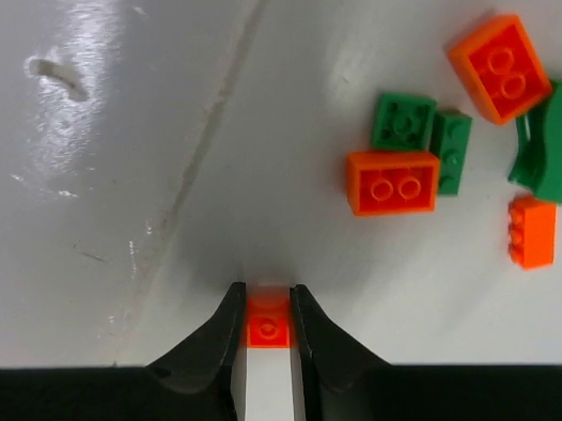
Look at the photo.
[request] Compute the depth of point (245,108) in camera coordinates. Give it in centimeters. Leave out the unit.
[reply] 12.3
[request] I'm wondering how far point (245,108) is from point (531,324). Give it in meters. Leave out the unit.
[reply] 0.133
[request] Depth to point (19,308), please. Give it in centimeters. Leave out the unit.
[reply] 14.1
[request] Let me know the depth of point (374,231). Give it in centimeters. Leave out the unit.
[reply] 14.0
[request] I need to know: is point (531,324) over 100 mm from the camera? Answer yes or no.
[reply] yes
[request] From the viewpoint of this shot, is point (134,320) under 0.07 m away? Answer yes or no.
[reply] no
